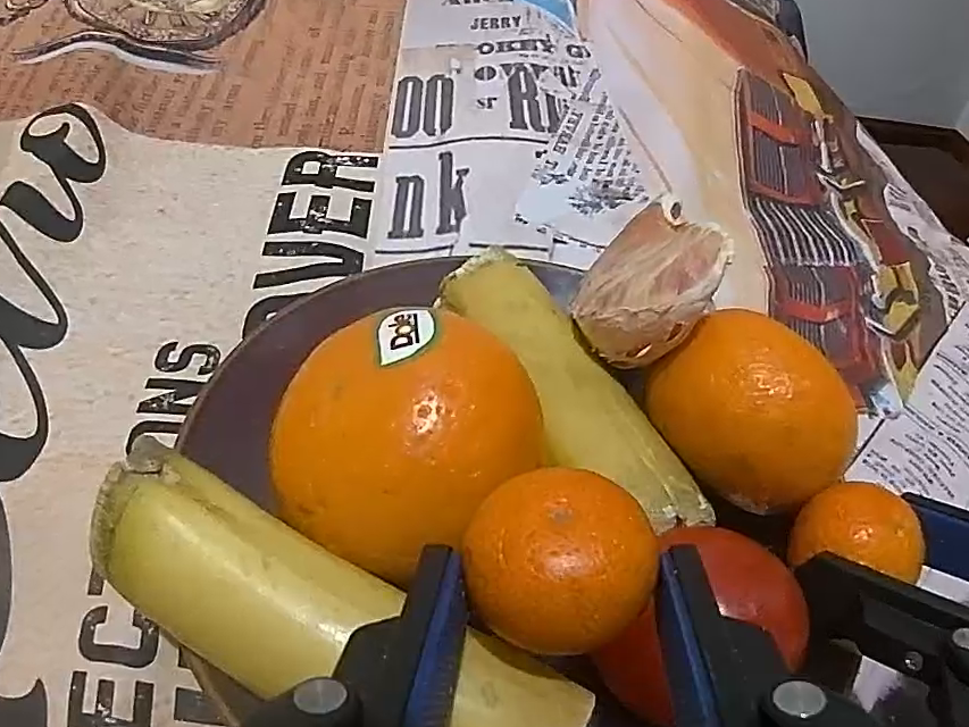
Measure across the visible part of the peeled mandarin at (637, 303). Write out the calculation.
True size ≈ 4.5 cm
Edges: (595, 353), (704, 225)
Size in pixels = √((704 − 595)² + (353 − 225)²) = 168 px
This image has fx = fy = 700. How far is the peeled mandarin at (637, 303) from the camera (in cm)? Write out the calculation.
Distance = focal length × true size / size in pixels = 700 × 4.5 / 168 = 18.8 cm
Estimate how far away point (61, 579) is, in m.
0.145
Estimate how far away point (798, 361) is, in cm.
17.8
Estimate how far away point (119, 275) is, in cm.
22.1
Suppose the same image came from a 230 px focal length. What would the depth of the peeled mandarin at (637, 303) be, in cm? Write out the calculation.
Distance = focal length × true size / size in pixels = 230 × 4.5 / 168 = 6.2 cm
